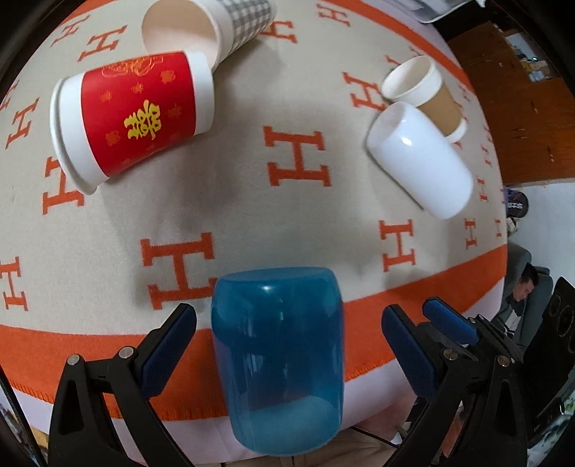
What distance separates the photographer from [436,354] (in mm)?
63

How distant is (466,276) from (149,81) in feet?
1.235

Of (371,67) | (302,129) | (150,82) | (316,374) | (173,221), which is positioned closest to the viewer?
(150,82)

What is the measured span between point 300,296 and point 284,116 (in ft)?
0.418

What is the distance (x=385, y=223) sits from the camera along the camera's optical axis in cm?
17.4

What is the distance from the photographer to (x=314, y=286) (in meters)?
0.096

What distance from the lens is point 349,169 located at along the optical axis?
0.162 metres

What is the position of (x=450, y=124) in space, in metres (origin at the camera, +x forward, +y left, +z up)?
(0.154, -0.168, 0.122)

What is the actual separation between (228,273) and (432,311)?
15.6cm

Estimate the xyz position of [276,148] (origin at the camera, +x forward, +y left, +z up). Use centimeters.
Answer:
(14.2, 0.6, 6.5)

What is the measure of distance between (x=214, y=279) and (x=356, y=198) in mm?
119

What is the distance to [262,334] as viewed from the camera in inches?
3.37

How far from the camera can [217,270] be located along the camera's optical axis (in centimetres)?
13.0

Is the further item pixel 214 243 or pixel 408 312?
pixel 408 312

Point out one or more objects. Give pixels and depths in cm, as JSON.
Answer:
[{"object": "H-patterned cloth", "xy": [298, 154], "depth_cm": 14.8}, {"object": "translucent blue cup", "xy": [279, 359], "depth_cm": 8.6}]

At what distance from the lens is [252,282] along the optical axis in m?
0.089

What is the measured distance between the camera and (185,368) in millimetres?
121

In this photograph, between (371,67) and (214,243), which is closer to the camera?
(214,243)
